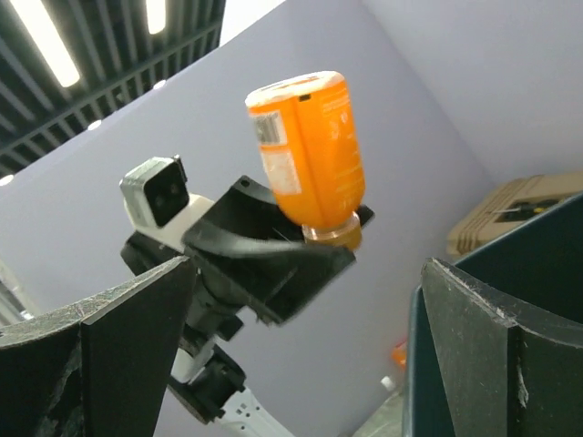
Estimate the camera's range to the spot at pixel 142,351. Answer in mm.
112 mm
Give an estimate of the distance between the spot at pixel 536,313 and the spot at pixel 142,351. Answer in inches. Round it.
4 in
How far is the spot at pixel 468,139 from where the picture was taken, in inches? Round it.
39 in
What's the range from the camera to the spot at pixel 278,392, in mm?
880 mm
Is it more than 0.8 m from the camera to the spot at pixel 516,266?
no
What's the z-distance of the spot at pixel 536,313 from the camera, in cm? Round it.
9 cm
